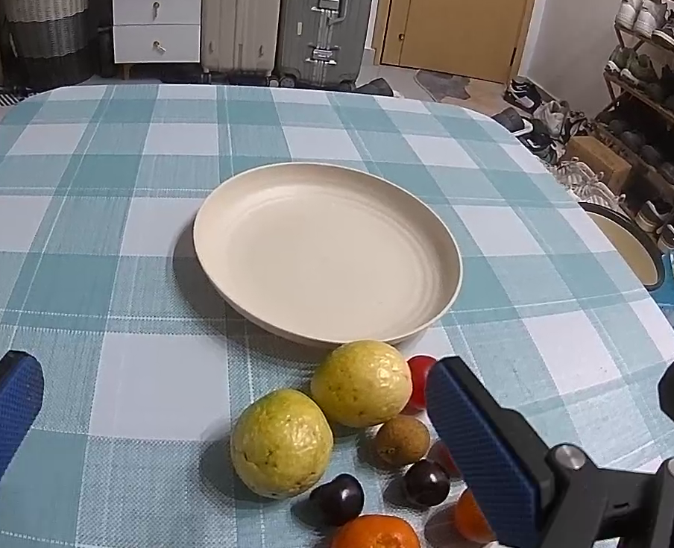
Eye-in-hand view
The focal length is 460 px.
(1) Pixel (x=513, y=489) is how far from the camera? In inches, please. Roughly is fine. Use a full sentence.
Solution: In camera coordinates, pixel (x=513, y=489) has a depth of 3 inches.
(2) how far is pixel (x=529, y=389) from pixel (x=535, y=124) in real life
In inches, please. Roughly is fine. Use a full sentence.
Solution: Pixel (x=535, y=124) and pixel (x=529, y=389) sit about 91 inches from each other.
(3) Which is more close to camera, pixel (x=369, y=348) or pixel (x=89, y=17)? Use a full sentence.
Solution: The nearer to the camera, of pixel (x=369, y=348) and pixel (x=89, y=17), is pixel (x=369, y=348).
